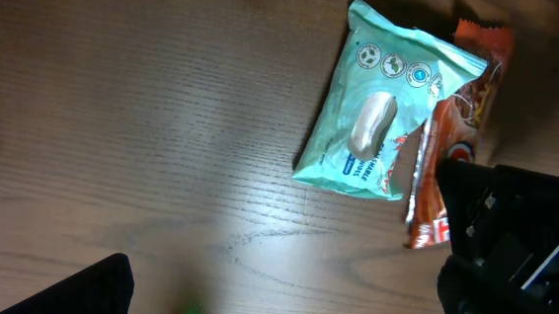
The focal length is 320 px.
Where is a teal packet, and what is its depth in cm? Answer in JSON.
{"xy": [402, 69], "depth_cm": 17.9}
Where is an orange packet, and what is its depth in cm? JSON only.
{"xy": [452, 129], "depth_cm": 21.5}
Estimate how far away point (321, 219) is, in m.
0.28
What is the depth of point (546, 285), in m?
0.14
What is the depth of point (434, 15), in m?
0.20
